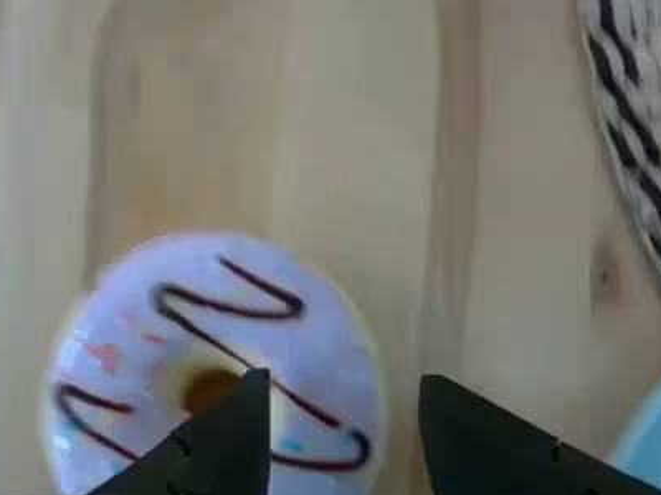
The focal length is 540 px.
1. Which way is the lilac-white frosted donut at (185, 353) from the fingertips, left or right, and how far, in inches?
left: 1.5
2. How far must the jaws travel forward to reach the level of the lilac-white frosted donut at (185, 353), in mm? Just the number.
14
